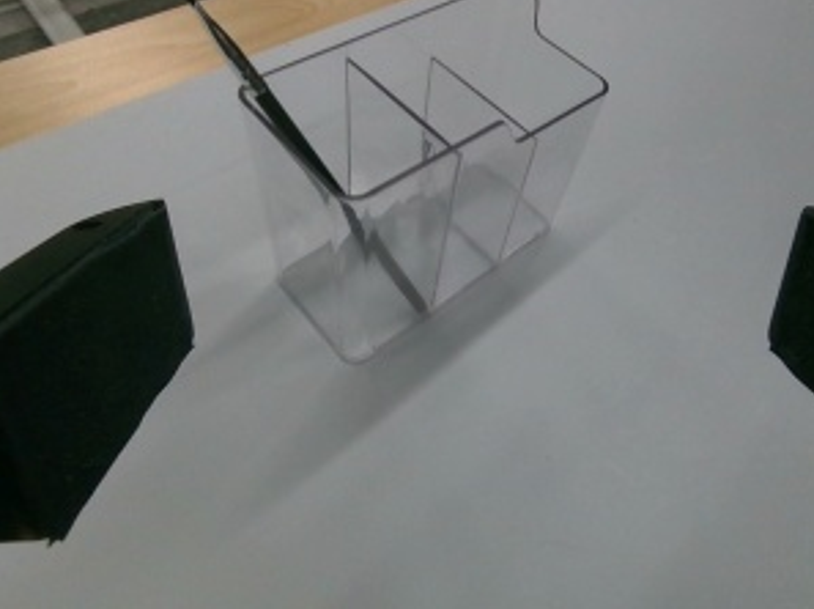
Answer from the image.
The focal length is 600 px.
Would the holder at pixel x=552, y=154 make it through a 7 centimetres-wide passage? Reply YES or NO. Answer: NO.
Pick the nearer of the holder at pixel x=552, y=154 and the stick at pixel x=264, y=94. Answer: Going with the stick.
